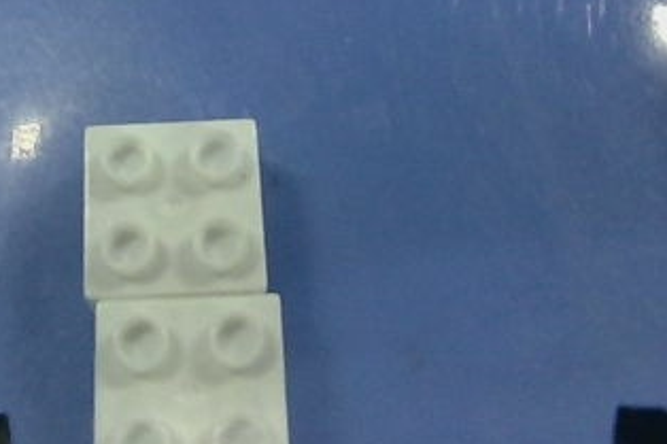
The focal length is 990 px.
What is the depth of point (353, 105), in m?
0.21
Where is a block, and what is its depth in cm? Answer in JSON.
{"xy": [190, 381], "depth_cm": 16.4}
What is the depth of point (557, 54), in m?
0.21
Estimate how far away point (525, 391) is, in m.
0.18
